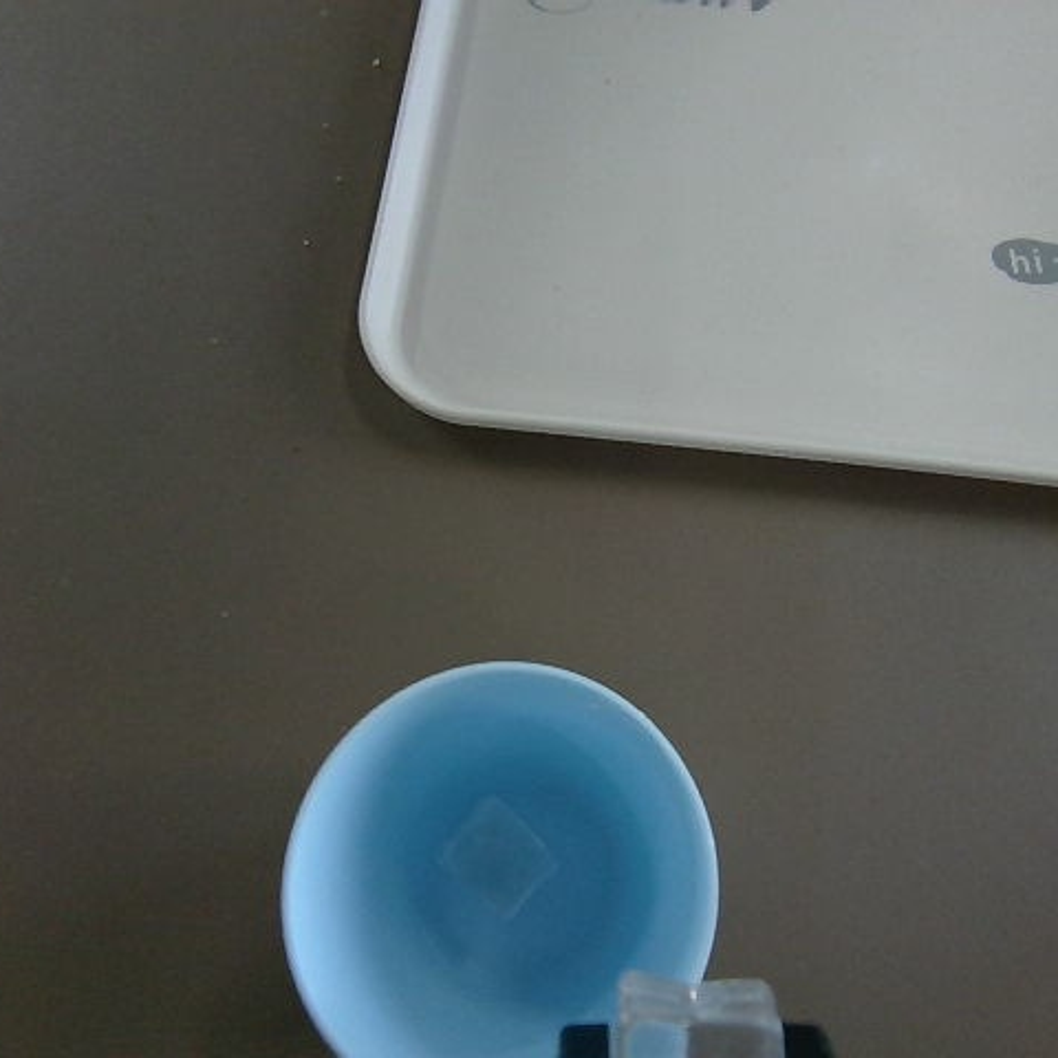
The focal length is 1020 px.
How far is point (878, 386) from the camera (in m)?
0.305
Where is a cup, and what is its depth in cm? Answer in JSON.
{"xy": [501, 847], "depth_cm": 25.5}
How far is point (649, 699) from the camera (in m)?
0.274
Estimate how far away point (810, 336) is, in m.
0.310
